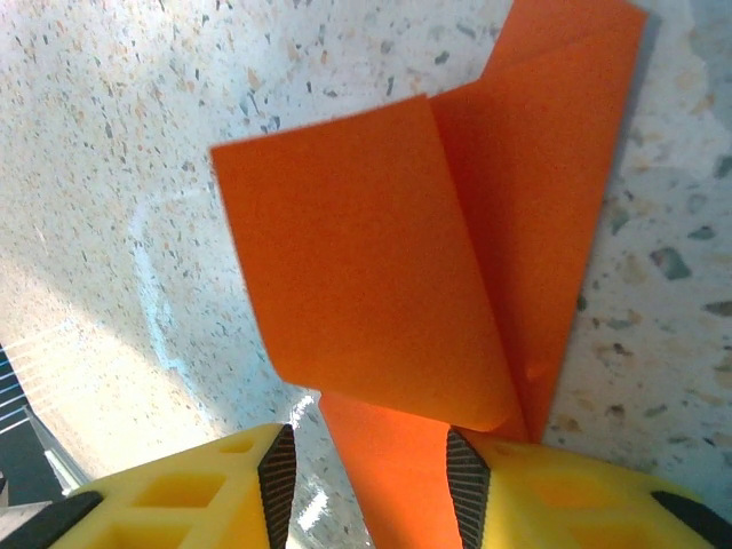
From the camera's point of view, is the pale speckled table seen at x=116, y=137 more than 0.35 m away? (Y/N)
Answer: N
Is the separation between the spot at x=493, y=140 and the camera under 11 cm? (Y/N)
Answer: Y
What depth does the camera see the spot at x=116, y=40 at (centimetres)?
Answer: About 11.8 cm
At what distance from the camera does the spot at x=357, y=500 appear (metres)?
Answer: About 0.122 m
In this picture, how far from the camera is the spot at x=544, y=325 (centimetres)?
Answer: About 6.9 cm
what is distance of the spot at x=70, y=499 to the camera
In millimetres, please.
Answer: About 62 mm
